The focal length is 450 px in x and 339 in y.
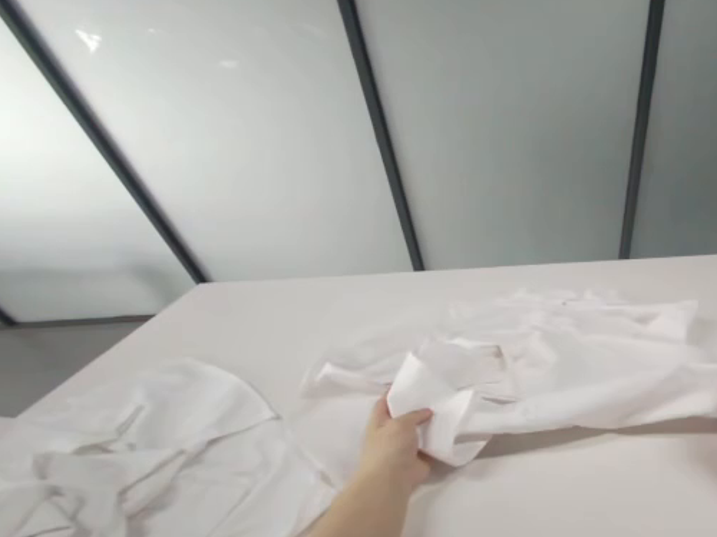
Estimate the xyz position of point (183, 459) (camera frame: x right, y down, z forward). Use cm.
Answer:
(-18.6, 27.5, 53.7)

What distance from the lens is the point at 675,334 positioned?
50.0cm

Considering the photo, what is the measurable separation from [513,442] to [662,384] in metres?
0.18

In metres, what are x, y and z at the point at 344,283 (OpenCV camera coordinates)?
(-0.026, 0.041, 0.976)

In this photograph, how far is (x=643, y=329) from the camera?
22.21 inches

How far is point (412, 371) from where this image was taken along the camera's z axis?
0.49 m

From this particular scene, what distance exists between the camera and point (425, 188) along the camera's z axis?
2.04 metres

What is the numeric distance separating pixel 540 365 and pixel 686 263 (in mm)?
564

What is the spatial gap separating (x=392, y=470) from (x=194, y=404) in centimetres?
36.0

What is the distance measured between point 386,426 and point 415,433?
3.0cm

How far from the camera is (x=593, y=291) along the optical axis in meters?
0.74

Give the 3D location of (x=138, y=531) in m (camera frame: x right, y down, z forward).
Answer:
(-0.202, 0.325, 0.456)

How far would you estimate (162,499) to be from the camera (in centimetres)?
48.6

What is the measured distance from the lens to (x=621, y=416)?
376mm

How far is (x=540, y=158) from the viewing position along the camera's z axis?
6.180ft

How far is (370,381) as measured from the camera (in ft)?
1.85

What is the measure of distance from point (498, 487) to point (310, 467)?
20.1 centimetres
